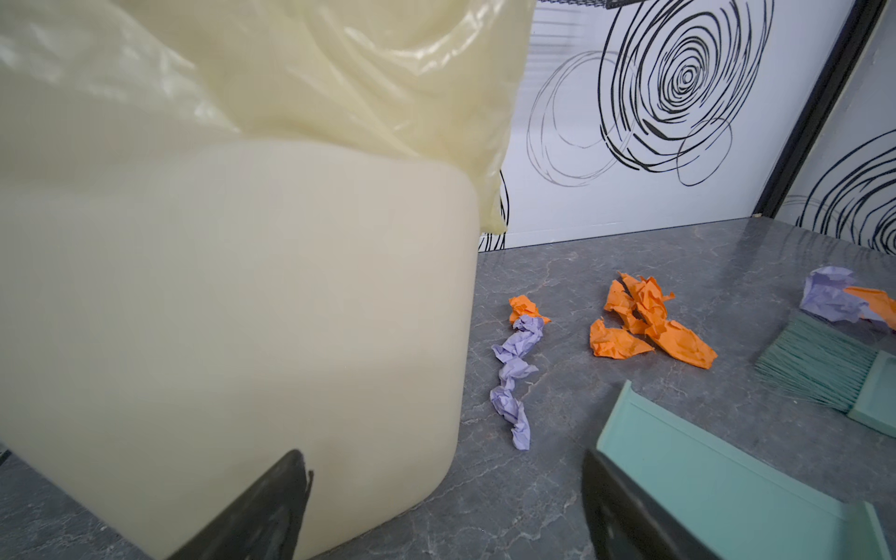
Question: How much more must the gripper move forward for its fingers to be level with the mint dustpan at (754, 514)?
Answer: 5.5 cm

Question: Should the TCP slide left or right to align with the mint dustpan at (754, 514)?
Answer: right

